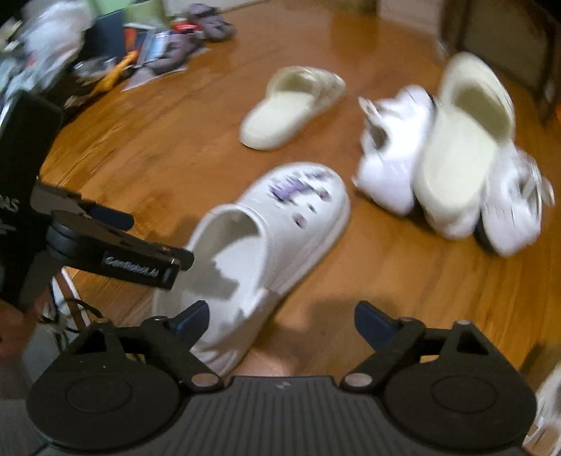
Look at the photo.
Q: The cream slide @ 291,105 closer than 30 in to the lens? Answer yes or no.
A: yes
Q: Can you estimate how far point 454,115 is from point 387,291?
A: 8.9 in
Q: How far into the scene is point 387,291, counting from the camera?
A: 10.8 in
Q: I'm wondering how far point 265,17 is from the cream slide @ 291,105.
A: 38.3 in
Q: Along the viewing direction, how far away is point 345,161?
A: 15.0 in
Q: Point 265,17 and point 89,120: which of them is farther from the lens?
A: point 265,17
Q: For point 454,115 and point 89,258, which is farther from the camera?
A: point 454,115
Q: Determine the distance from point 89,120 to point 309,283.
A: 30.9 in
